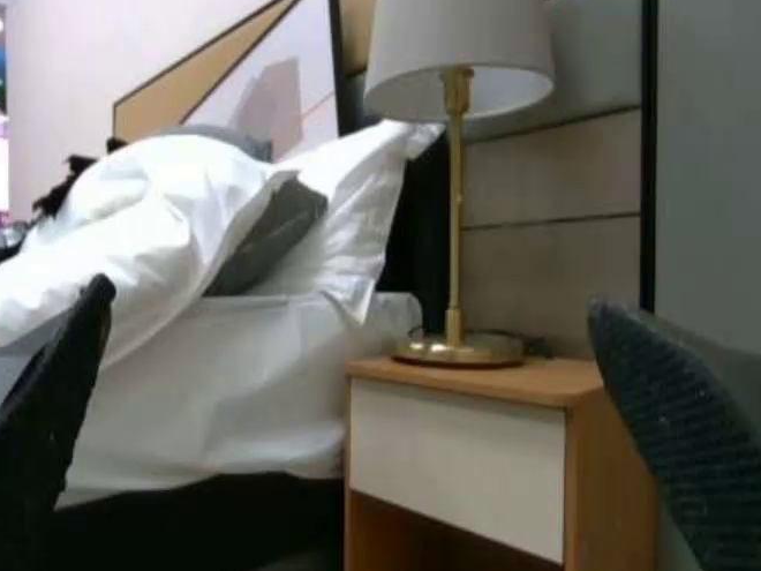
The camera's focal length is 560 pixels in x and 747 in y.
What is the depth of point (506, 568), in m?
1.004
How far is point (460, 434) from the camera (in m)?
0.763
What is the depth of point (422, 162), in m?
1.125
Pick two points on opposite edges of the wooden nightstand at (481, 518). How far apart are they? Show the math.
Physical span ~ 46.4 cm
Edges: (347, 517), (656, 520)
Apparent span = sqrt((656 - 347)**2 + (520 - 517)**2) = 309 px
